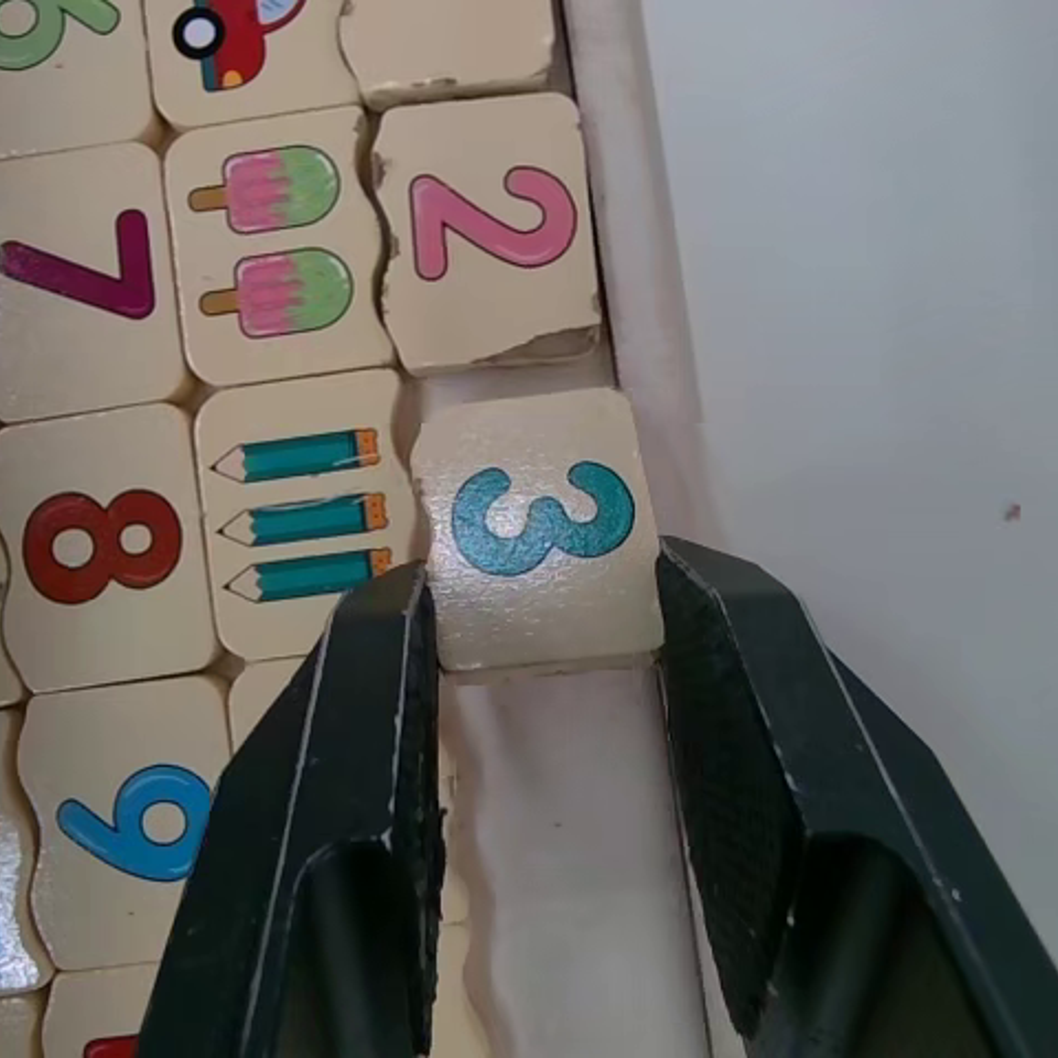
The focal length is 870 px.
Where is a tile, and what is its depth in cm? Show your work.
Position in the image: (483, 181)
Opposite edges: (472, 102), (497, 363)
Span in the image = √((497 - 472)² + (363 - 102)²) = 262 px
Actual span ≈ 3.5 cm
Depth = focal length · actual span / span in the image = 870 · 3.5 / 262 = 11.6 cm
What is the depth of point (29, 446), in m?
0.116
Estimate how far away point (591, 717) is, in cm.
11.4
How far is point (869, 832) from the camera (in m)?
0.060
